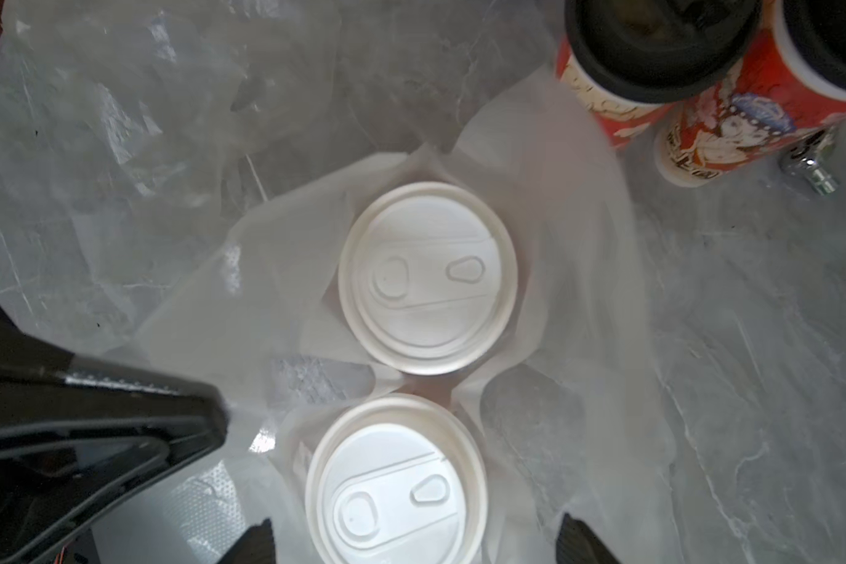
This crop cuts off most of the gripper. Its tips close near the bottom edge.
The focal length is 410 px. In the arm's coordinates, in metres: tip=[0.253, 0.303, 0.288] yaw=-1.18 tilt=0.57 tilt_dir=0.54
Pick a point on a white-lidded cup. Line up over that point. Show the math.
White-lidded cup: pixel (398, 471)
Going straight down, the gripper lands at: (428, 455)
Offset right in the picture: about -0.014 m
Offset up in the picture: about -0.008 m
Picture right, in the arm's axes = (cos(yaw), sin(yaw)) = (cos(-1.18), sin(-1.18)) = (0.381, -0.925)
Picture up, in the arm's axes = (-sin(yaw), cos(yaw)) = (0.925, 0.381)
Move = offset right * picture right + offset up * picture up = -0.014 * (0.381, -0.925) + (-0.008) * (0.925, 0.381) = (-0.013, 0.010) m
Goal = tip + move = (0.253, 0.303) + (-0.013, 0.010) = (0.240, 0.313) m
Distance to move = sqrt((-0.013)^2 + 0.010^2) = 0.016 m
Lined up before moving (within 0.02 m)? 0.016 < 0.02, so yes
